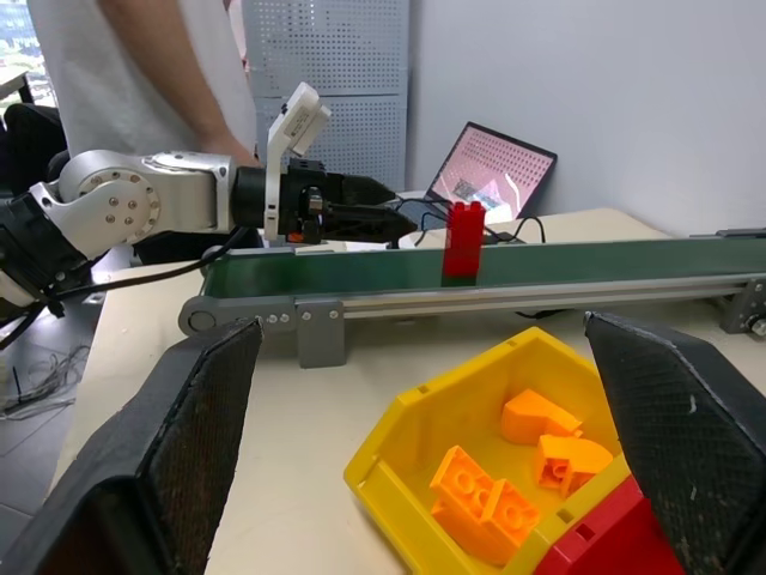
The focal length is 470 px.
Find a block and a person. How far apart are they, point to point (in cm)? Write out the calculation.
Block: at (462, 241), depth ≈ 42.7 cm
Person: at (145, 72), depth ≈ 65.9 cm
Gap across the image ≈ 48.2 cm
Depth gap = 65.9 - 42.7 = 23.2 cm
Distance = sqrt(gap across the image^2 + depth gap^2) = sqrt(48.2^2 + 23.2^2) = 53.5 cm
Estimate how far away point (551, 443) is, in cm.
31.6
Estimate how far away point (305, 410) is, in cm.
38.4
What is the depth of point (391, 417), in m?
0.285
